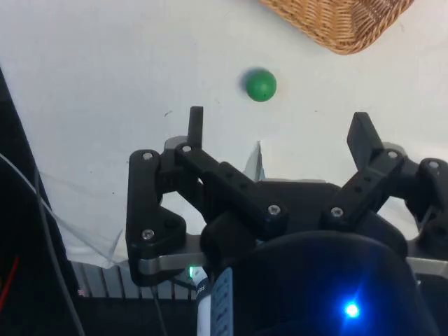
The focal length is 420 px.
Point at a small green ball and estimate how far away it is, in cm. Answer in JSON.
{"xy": [262, 83], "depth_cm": 56.7}
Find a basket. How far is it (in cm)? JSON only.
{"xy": [344, 26], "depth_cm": 50.7}
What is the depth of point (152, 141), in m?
0.688
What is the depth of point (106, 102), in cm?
63.4
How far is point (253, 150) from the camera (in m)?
0.698
